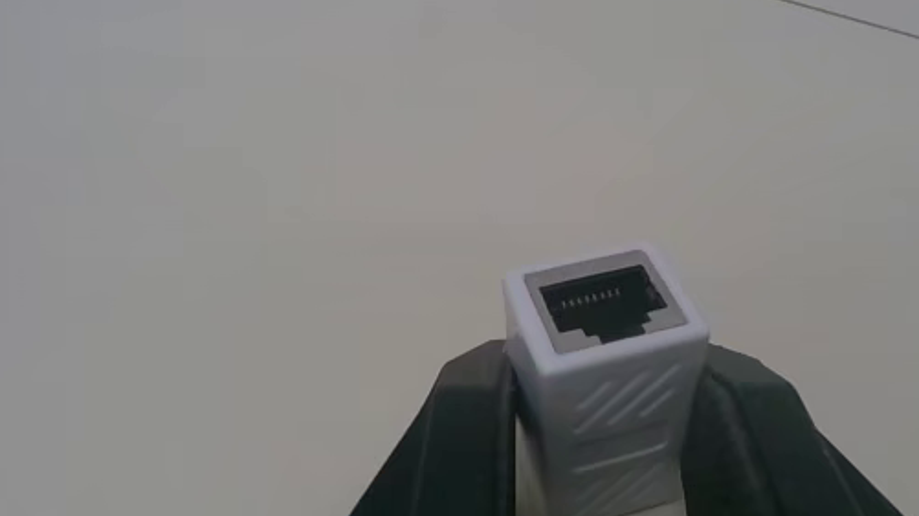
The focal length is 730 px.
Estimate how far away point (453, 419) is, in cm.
7.5
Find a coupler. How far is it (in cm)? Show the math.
Pixel: (608, 360)
Endpoints: (529, 404), (704, 361)
Span in the image = sqrt((704 - 529)^2 + (404 - 361)^2) = 180 px
Real span ≈ 2.1 cm
Distance from the camera = focal length * real span / span in the image = 730 * 2.1 / 180 = 8.5 cm
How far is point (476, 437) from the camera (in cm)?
7.2
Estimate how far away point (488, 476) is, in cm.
6.7
